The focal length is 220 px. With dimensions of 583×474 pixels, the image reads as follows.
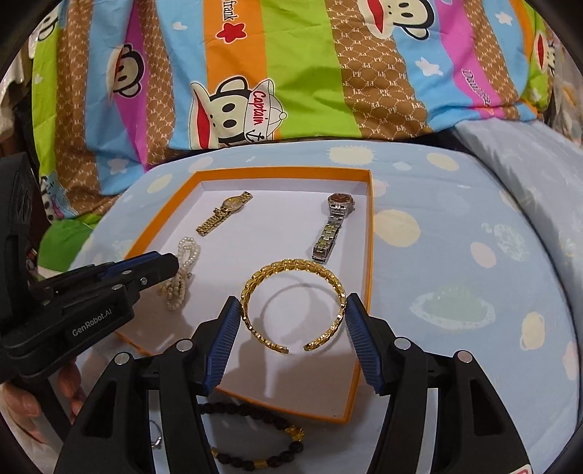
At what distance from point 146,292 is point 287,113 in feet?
1.31

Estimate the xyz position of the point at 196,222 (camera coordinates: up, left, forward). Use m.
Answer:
(0.025, 0.106, 0.233)

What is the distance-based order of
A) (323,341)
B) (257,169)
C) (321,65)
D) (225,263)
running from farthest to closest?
1. (321,65)
2. (257,169)
3. (225,263)
4. (323,341)

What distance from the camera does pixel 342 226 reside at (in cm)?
19.4

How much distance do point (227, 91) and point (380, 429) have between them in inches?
21.16

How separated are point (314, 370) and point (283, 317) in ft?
0.14

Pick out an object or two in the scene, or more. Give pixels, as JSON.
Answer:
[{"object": "gold open bangle", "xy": [293, 304]}, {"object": "pearl bracelet", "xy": [182, 269]}, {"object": "box", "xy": [366, 255]}, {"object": "small silver ring", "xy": [157, 434]}]

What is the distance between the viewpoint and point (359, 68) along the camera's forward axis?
1.065 ft

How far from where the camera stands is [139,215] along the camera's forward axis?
276 mm

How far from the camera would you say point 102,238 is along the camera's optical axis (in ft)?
0.86

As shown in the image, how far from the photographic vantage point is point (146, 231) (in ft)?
0.63

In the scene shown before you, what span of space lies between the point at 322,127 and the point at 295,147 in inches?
4.30

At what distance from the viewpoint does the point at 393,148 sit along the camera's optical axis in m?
0.29

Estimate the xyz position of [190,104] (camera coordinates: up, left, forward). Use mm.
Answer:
(314, 227, 393)

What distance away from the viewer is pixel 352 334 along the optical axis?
103 millimetres

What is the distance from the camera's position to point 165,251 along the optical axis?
21.1 cm

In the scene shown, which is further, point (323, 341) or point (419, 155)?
point (419, 155)

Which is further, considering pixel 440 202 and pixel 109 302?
pixel 440 202
